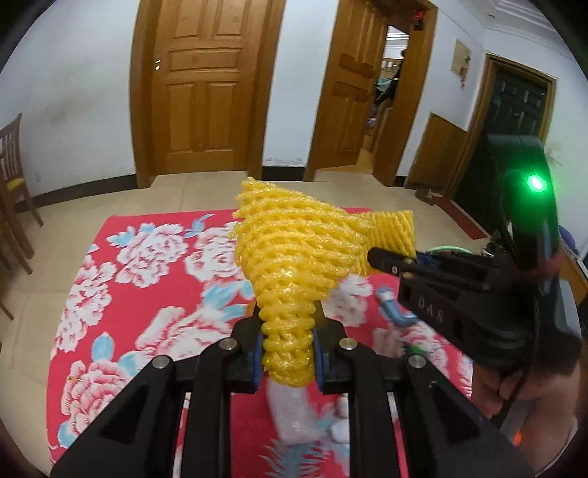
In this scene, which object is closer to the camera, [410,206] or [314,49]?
[314,49]

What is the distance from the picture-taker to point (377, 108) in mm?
2812

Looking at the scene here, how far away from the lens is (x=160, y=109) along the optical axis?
1255mm

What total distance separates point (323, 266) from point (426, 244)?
1621 millimetres

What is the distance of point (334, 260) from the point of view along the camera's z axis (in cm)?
10.3

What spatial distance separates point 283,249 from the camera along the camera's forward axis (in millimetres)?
99

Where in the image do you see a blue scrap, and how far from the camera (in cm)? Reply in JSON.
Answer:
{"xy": [395, 313], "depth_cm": 25.8}

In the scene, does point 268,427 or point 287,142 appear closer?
point 268,427

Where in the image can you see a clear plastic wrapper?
[294, 412]

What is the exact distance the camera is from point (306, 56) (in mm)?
1130

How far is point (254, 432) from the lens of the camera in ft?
0.47

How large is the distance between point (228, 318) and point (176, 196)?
141.8cm

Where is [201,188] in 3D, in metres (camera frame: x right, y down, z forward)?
(-0.646, -0.399, 1.512)

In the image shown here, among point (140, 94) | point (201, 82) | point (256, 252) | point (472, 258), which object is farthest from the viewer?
point (201, 82)

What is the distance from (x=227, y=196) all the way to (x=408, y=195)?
1735 millimetres

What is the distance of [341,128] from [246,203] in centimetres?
219.0

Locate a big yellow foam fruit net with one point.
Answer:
[294, 250]

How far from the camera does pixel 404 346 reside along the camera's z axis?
22.9 cm

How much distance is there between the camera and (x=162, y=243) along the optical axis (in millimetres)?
302

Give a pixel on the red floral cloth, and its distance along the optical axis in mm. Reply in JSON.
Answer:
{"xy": [147, 294], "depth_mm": 232}

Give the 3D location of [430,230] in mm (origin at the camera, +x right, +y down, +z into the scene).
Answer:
(1130, -102, 1580)
